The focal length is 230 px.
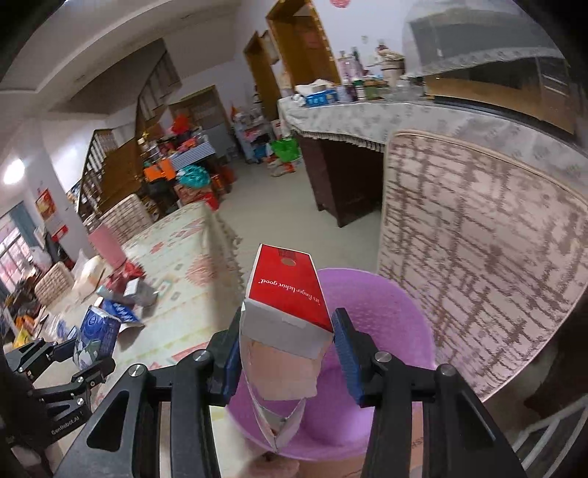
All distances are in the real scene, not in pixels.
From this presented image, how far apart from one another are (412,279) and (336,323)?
381 millimetres

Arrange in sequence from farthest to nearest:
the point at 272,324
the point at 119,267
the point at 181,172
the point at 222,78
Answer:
the point at 222,78
the point at 181,172
the point at 119,267
the point at 272,324

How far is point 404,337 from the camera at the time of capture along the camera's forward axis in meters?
0.227

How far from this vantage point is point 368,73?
109.6cm

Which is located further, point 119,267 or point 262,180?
point 262,180

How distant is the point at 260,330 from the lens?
0.095 m

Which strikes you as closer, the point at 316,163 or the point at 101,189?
the point at 316,163

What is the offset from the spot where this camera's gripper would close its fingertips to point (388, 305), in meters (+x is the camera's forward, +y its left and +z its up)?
(0.112, -0.113, -0.024)

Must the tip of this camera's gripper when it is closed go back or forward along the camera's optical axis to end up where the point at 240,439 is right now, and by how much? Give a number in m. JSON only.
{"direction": "forward", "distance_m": 0.029}

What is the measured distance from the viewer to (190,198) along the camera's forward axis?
251.5 centimetres

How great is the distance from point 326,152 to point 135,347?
1.365 meters

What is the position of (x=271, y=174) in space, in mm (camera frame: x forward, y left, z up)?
(3068, 264, 1128)

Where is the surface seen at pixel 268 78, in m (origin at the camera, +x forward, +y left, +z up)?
(2.879, 0.366, 2.885)

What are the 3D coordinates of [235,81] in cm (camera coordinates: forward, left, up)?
(361.3, 114.2, 360.0)

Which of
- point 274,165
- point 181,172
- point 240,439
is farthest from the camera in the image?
point 274,165

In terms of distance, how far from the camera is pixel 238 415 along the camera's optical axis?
0.158 m

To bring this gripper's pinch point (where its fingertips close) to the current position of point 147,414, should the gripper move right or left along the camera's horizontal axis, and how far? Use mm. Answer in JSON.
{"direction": "left", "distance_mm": 46}

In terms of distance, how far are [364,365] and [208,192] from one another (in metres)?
2.821

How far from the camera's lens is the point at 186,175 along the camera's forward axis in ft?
7.684

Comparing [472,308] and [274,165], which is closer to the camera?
[472,308]

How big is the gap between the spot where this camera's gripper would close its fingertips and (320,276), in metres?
0.144

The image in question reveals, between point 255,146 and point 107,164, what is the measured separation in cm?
301.8

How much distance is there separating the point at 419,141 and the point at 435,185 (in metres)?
0.080

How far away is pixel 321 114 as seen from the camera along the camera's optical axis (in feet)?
3.376

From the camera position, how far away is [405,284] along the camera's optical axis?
0.433 m

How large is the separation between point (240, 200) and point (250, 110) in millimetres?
1990

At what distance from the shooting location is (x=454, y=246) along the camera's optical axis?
11.20 inches
